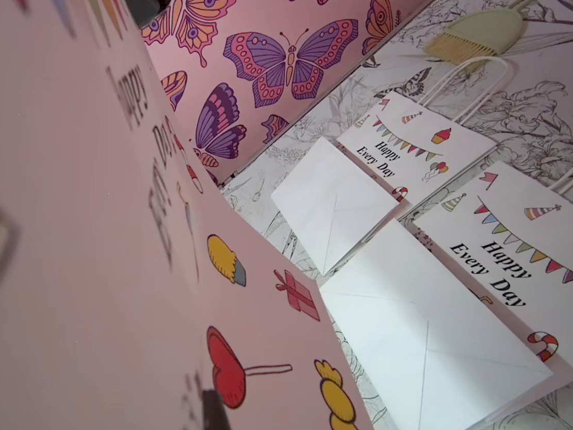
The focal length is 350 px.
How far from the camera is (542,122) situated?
0.52 metres

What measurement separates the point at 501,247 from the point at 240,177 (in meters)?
0.48

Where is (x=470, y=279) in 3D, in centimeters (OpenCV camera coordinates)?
(19.7, 6.8, 45.8)

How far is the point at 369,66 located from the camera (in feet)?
2.47

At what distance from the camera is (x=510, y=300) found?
16.90 inches

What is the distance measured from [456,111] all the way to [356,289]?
293 mm

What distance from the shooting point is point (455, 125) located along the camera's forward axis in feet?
1.87

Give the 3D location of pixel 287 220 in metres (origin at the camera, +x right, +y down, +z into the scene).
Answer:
(-0.005, 0.008, 0.633)

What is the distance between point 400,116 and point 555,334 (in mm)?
352

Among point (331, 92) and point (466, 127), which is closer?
point (466, 127)

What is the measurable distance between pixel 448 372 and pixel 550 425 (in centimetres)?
7.7

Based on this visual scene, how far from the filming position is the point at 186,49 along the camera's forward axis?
2.190ft

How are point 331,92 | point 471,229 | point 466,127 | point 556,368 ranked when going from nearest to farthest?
point 556,368 < point 471,229 < point 466,127 < point 331,92

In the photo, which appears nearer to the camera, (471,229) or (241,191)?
(471,229)

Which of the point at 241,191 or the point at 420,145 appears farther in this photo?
the point at 241,191

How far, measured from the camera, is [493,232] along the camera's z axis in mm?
472

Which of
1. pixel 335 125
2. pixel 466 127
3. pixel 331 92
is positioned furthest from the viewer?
pixel 331 92

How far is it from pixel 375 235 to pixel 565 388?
0.23m

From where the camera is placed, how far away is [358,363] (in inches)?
17.92

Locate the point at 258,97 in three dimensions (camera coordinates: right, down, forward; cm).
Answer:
(-7.0, -24.8, 79.3)

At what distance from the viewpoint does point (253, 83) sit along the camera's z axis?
0.77 m

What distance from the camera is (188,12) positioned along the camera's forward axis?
63.5cm

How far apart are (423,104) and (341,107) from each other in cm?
15.1
